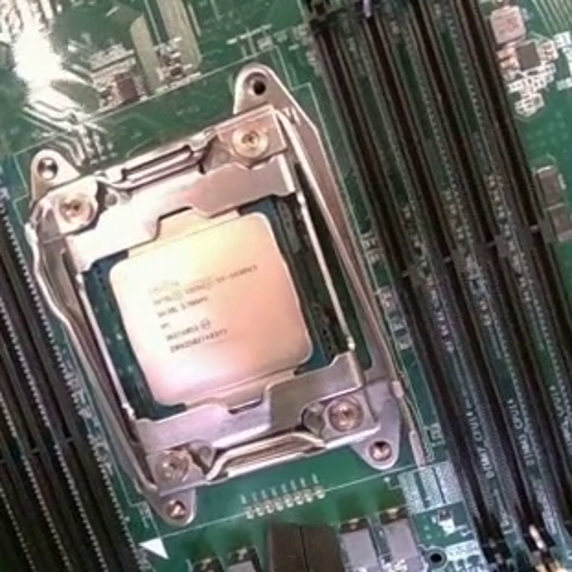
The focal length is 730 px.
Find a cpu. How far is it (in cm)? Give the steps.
Pixel: (205, 308)
Opposite edges: (130, 339), (293, 277)
Apparent size = √((293 − 130)² + (339 − 277)²) = 174 px
Physical size ≈ 4.3 cm
Depth = focal length × physical size ÷ apparent size = 730 × 4.3 ÷ 174 = 18.0 cm
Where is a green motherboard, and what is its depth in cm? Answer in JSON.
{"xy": [521, 11], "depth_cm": 16.3}
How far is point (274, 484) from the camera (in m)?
0.190
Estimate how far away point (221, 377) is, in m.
0.180
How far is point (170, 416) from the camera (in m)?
0.185
